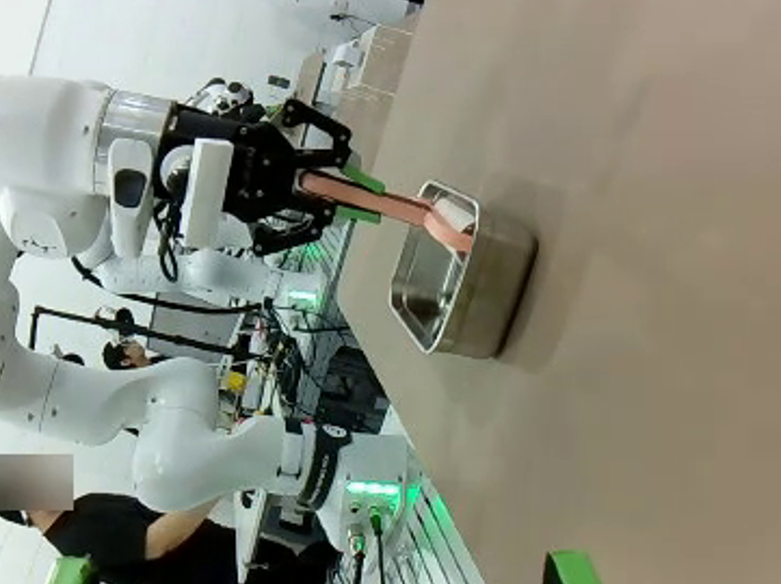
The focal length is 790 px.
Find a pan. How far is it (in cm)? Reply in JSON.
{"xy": [464, 295], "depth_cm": 57.6}
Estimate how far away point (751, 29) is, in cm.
37.5
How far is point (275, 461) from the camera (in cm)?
110.2
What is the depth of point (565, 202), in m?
0.57
